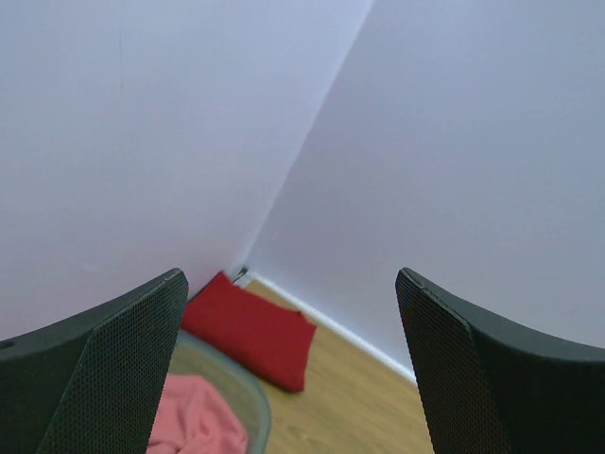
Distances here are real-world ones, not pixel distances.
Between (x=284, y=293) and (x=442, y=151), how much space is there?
0.48 meters

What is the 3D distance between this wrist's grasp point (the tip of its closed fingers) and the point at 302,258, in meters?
0.74

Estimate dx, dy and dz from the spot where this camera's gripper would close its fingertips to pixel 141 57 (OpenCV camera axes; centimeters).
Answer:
(-12.0, -15.3, 13.3)

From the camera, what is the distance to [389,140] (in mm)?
754

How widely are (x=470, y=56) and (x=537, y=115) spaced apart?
162 millimetres

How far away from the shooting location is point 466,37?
665 mm

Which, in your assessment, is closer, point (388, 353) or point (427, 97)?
point (427, 97)

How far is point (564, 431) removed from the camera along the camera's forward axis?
58 millimetres

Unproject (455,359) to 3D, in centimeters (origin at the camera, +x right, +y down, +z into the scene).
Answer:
(3.8, 3.3, 9.4)

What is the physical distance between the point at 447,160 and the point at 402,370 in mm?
483

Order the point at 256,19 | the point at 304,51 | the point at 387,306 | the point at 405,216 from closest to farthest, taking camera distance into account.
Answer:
the point at 256,19 < the point at 304,51 < the point at 405,216 < the point at 387,306

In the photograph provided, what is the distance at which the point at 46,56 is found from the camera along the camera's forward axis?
0.22m

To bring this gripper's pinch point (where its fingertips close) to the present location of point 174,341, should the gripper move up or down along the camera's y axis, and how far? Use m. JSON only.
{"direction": "down", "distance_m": 0.022}

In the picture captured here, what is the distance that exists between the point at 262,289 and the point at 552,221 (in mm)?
621

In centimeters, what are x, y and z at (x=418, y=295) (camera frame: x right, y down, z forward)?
(3.8, 2.1, 12.4)

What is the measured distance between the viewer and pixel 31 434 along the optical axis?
0.07 m

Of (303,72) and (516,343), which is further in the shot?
(303,72)

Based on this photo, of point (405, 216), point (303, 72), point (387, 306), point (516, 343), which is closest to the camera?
point (516, 343)

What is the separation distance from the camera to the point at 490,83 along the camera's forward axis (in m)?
0.67

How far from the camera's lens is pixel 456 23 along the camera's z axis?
26.19 inches

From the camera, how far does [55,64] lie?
22.6 centimetres

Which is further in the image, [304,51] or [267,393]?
[267,393]

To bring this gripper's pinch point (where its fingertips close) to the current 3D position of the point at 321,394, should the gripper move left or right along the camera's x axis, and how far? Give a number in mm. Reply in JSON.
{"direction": "right", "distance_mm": 37}

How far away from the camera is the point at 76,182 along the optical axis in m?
0.29

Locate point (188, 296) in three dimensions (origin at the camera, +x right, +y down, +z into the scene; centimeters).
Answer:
(-21.9, 12.2, 69.6)

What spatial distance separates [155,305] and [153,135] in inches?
10.64

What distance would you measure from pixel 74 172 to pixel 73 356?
10.06 inches
